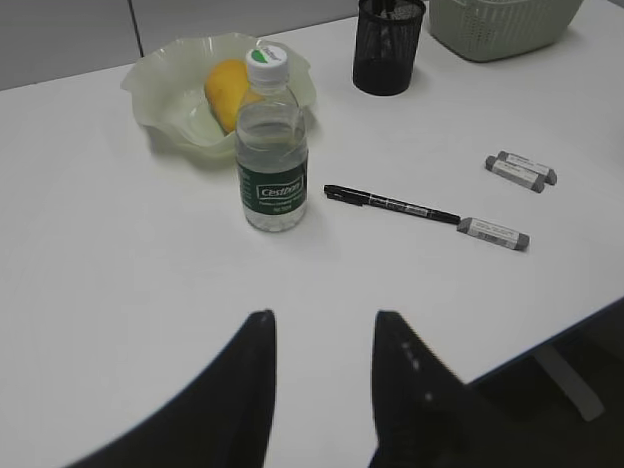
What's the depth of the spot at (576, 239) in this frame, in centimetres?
It's about 47.1 centimetres away.

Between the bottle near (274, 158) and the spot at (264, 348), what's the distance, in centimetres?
31.3 centimetres or so.

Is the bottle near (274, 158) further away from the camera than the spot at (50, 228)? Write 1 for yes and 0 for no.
0

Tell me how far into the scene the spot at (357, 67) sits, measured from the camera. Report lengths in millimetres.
It's roughly 622 millimetres from the lens.

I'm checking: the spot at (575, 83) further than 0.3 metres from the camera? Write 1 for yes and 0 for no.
1

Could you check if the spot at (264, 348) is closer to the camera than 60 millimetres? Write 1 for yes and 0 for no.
0

